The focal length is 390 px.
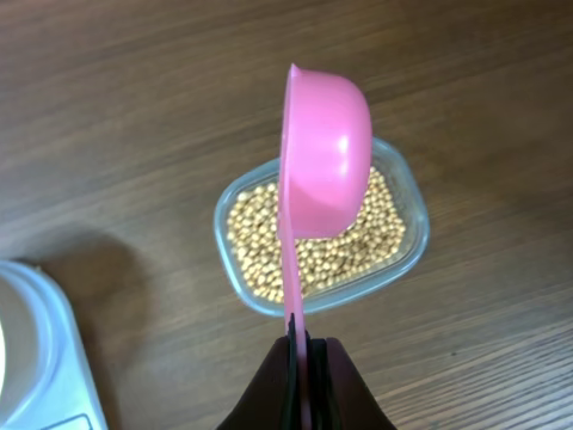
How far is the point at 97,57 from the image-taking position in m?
0.41

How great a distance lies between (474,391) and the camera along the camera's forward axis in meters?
0.34

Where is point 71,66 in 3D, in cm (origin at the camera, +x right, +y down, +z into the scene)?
(-22.1, -15.3, 40.9)

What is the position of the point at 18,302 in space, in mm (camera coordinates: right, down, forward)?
(-209, 69, 313)

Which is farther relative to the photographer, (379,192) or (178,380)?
(178,380)

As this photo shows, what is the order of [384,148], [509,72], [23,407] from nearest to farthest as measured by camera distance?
[384,148], [23,407], [509,72]

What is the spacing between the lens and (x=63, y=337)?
0.35 metres

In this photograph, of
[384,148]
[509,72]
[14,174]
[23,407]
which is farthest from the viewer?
[14,174]

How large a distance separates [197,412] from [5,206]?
0.28 meters

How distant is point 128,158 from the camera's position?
0.39m

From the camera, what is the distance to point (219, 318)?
36.5cm

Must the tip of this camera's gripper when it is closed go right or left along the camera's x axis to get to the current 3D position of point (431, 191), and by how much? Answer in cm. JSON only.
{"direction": "right", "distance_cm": 13.5}

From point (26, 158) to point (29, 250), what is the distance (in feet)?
0.30

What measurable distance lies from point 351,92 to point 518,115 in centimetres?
31.7

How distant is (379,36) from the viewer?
38.8cm

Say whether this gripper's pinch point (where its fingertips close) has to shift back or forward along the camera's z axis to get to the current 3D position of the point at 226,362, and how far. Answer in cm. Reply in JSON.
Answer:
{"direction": "forward", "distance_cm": 26.5}

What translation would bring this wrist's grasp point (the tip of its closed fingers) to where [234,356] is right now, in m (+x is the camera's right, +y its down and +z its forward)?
(-0.052, 0.096, 0.265)

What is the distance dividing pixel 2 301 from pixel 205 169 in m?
0.19

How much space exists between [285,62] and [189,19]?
112 mm

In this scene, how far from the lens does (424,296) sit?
1.158 feet

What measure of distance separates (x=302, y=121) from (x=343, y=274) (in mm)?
204

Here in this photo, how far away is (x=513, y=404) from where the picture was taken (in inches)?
13.20

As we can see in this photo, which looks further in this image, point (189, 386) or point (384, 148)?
point (189, 386)

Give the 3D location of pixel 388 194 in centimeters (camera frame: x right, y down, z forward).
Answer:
(8.9, -1.8, 33.0)

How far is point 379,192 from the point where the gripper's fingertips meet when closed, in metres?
0.26

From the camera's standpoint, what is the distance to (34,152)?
0.40 metres

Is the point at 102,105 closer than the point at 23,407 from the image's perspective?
No
